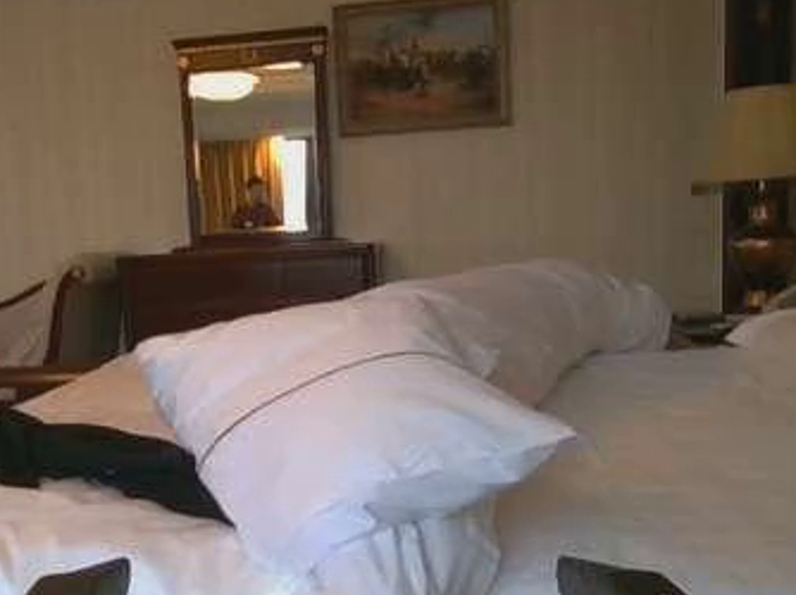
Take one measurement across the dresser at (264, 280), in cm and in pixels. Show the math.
Real span: about 111.9 cm
Edge pixels: (121, 302), (378, 263)
Apparent span = sqrt((378 - 121)^2 + (302 - 263)^2) = 260 px
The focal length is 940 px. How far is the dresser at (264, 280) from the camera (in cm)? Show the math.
Depth = focal length * real span / apparent span = 940 * 111.9 / 260 = 404.6 cm
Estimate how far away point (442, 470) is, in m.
0.862
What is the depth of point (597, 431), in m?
1.552
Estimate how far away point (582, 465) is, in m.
1.335
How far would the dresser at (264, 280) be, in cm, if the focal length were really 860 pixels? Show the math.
Depth = focal length * real span / apparent span = 860 * 111.9 / 260 = 370.1 cm
